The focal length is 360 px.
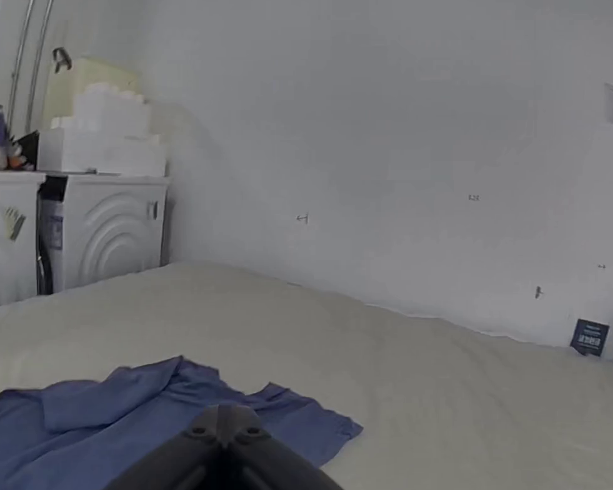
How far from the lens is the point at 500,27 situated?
44.88 inches

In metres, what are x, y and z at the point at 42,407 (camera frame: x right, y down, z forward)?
(-0.374, 0.242, 0.378)

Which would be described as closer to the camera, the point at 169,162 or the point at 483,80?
the point at 483,80

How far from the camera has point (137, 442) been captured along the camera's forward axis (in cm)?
38.9

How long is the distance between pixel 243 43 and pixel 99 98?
0.717 meters

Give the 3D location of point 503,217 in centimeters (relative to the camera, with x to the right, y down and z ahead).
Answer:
(75.0, -10.7, 123.1)

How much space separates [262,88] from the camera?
4.700 feet

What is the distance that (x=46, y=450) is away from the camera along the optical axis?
31.3cm

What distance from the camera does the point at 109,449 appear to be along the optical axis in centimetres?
35.8

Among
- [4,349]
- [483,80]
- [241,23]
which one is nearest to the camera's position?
[4,349]

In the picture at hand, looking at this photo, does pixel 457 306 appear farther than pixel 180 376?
Yes

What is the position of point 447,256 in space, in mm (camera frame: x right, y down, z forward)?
(541, 38, 1300)

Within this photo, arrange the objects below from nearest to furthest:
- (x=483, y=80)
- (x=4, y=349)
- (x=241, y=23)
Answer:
(x=4, y=349) → (x=483, y=80) → (x=241, y=23)

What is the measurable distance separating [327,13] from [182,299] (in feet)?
4.230

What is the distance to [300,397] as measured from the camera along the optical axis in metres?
0.577

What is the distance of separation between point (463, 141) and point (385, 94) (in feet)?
1.134

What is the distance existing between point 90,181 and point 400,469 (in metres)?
1.159

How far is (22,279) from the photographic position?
79.6 cm

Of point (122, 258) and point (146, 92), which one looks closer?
point (122, 258)

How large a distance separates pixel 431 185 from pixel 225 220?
2.874 feet

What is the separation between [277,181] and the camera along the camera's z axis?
4.781ft

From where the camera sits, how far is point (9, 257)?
2.430 feet

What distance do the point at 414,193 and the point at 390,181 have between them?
101mm
